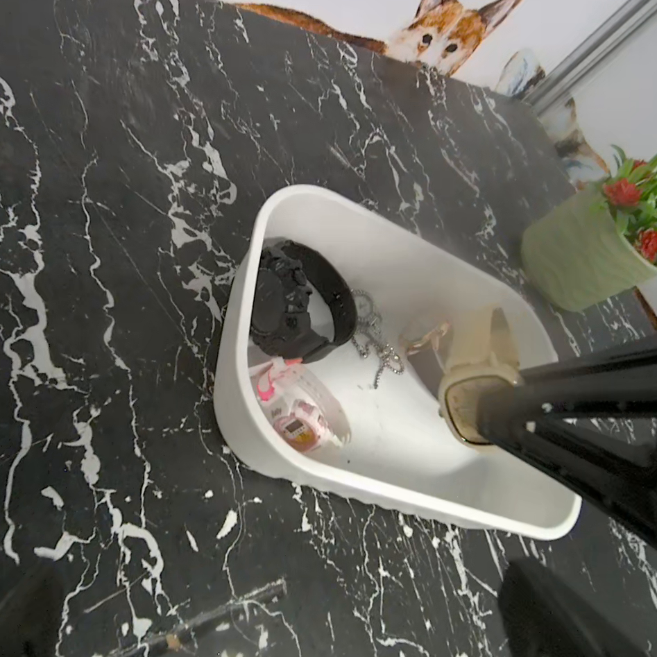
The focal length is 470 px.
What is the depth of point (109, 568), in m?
0.209
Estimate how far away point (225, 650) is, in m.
0.218
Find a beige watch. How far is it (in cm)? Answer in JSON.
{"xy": [480, 367], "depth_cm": 18.3}
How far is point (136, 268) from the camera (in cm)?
27.6
